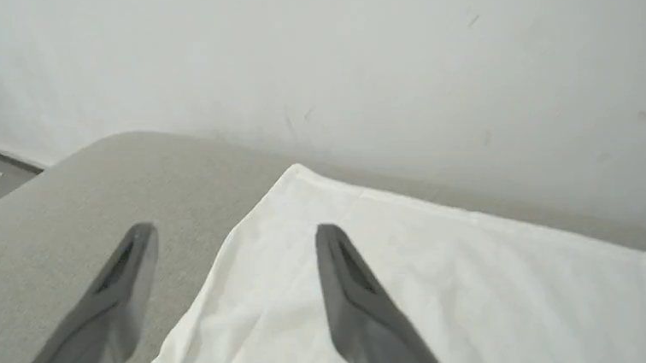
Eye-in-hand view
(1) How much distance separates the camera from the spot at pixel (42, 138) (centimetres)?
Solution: 110.8 cm or so.
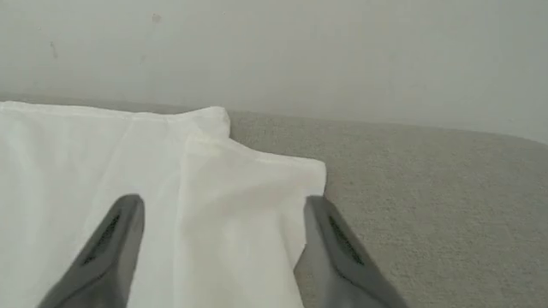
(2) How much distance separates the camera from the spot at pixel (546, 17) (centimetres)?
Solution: 46.0 cm or so.
